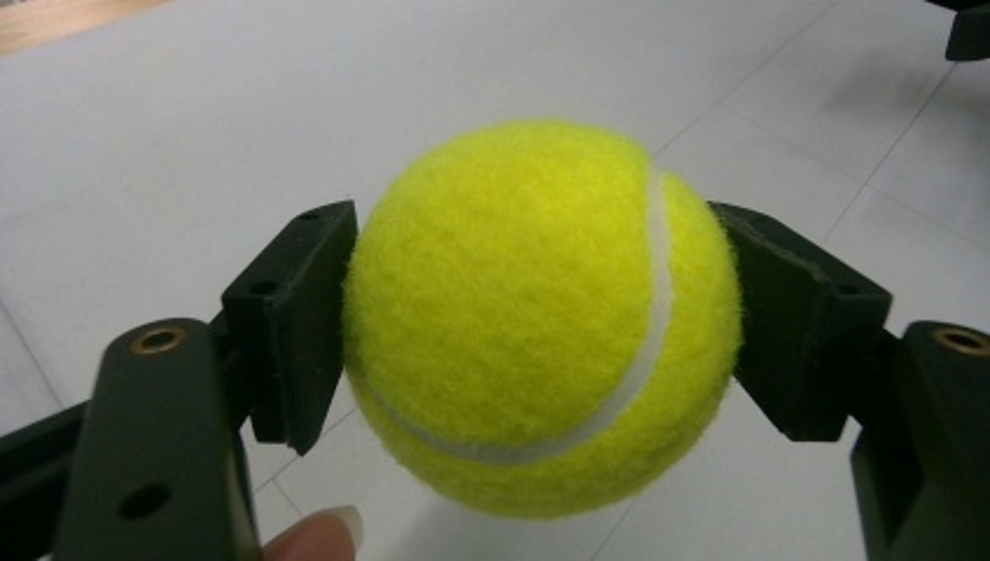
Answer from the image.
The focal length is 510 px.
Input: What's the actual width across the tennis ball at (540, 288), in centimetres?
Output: 6.7 centimeters
